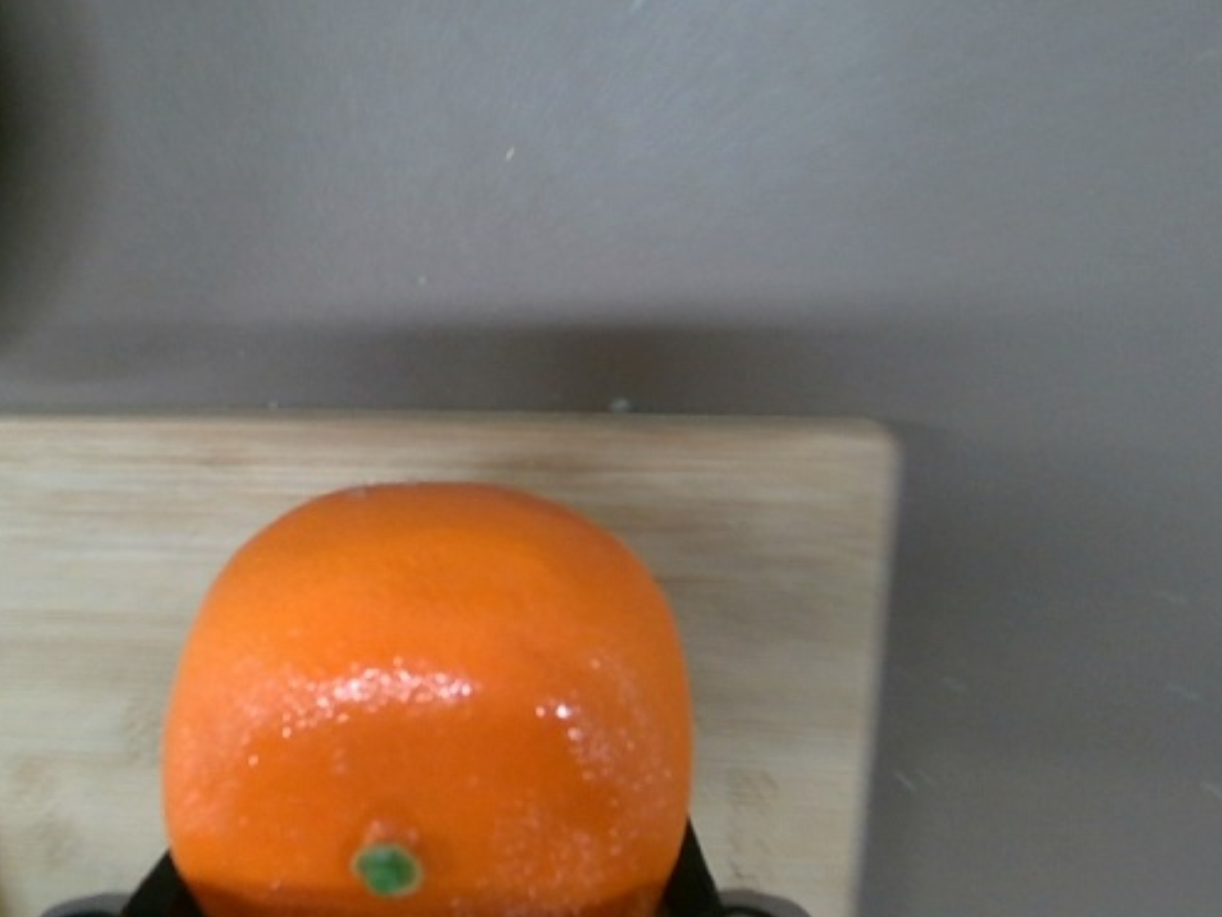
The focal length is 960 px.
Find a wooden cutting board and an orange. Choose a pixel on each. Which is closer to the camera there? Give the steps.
Wooden cutting board: at (87, 534), depth: about 23.1 cm
Orange: at (426, 770), depth: about 12.0 cm
Comparison: 12.0 < 23.1
Closer to the camera: orange
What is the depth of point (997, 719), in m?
0.232
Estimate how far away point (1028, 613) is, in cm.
22.5
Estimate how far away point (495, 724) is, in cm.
11.9
